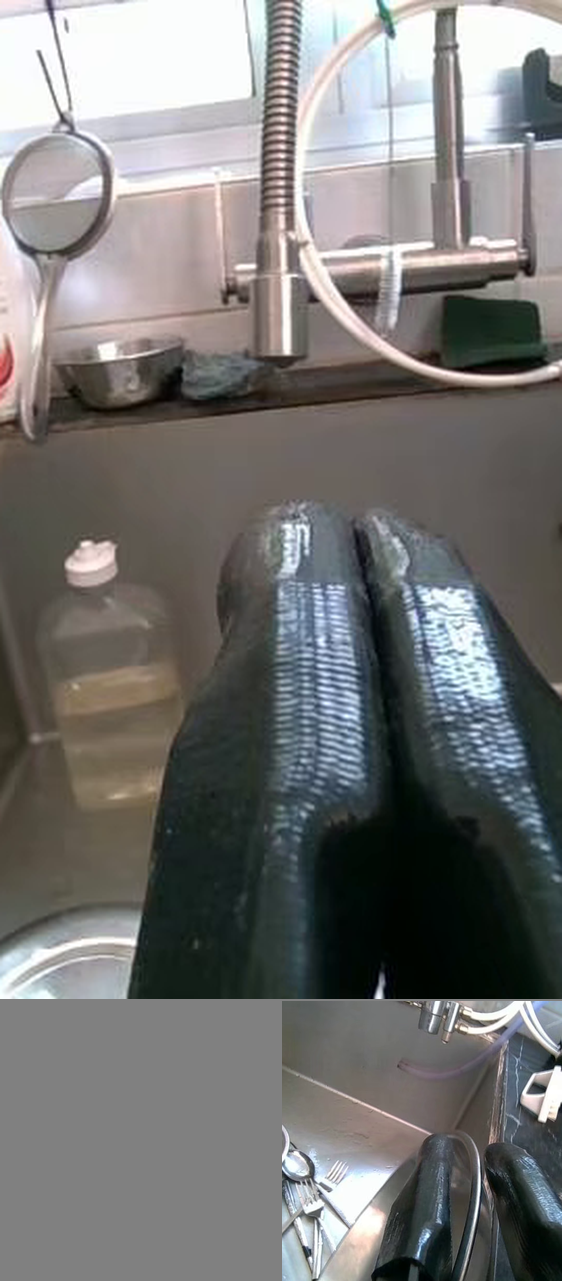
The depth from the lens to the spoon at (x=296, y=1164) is 36.7 centimetres.
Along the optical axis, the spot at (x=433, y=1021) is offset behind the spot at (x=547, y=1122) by 3.2 centimetres.
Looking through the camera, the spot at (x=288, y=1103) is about 44.4 centimetres away.
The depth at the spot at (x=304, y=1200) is 33.8 centimetres.
